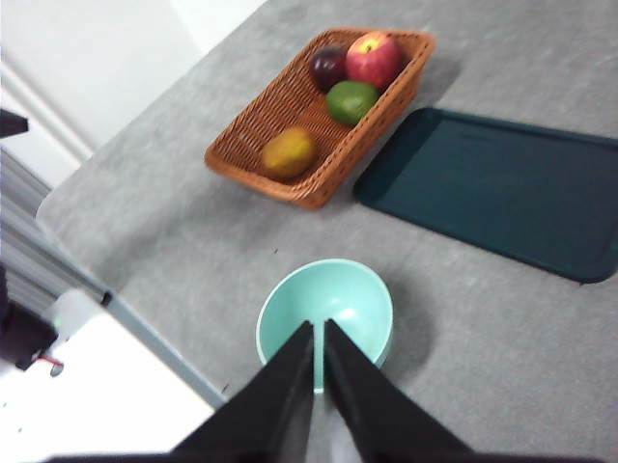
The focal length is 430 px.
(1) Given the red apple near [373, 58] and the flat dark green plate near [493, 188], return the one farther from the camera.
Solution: red apple
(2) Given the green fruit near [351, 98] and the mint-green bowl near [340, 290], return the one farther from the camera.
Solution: green fruit
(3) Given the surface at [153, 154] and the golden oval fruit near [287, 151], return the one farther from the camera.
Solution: surface at [153, 154]
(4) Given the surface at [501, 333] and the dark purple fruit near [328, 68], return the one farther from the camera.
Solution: dark purple fruit near [328, 68]
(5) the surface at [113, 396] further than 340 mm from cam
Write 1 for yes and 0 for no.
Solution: 1
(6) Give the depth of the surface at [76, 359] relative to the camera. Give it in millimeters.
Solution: 502
